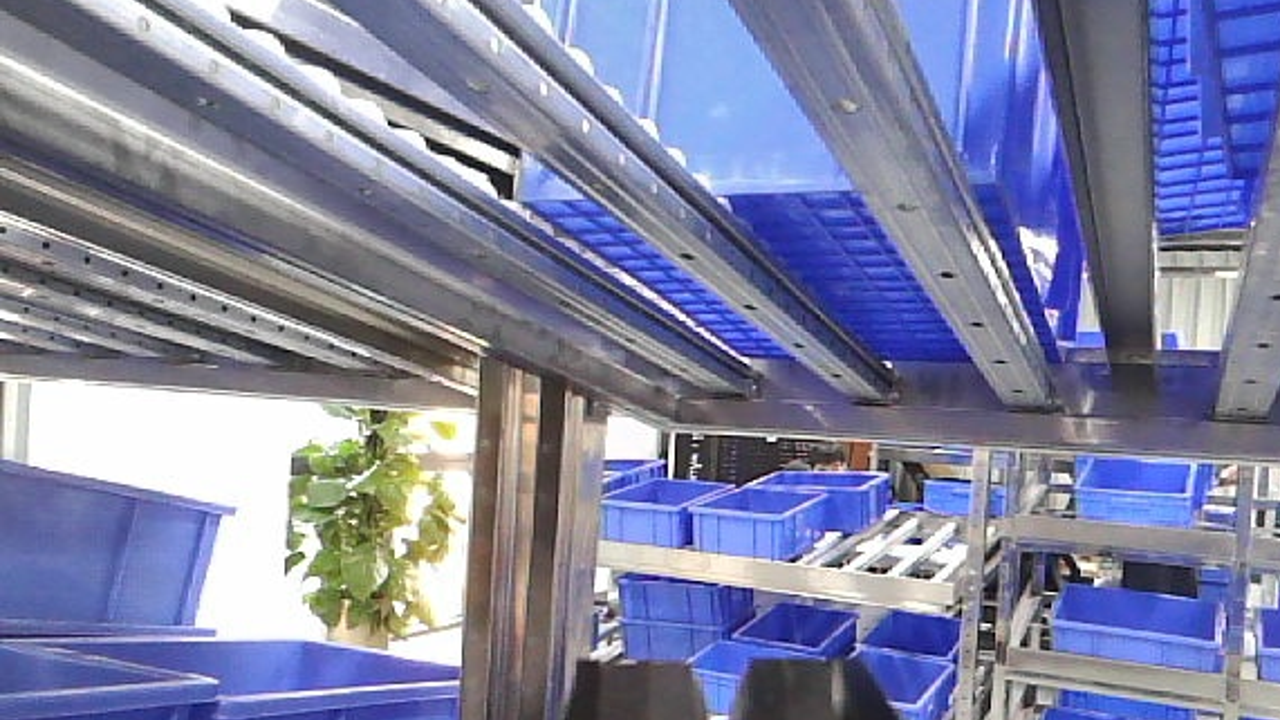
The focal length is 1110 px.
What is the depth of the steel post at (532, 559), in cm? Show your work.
True size ≈ 11.5 cm
Endpoints: (468, 555), (591, 564)
Size in the image = √((591 − 468)² + (564 − 555)²) = 123 px
Depth = focal length × true size ÷ size in the image = 1110 × 11.5 ÷ 123 = 103.8 cm
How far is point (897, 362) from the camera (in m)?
1.02
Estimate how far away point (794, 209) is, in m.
0.66
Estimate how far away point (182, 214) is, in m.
0.60
